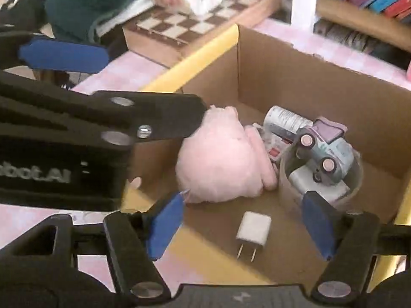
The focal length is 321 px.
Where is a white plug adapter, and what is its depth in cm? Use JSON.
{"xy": [253, 232], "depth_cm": 27.1}
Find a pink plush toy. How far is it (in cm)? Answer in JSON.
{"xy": [217, 162], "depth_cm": 28.0}
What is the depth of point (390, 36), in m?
0.48
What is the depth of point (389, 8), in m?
0.51
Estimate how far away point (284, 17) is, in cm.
61.7
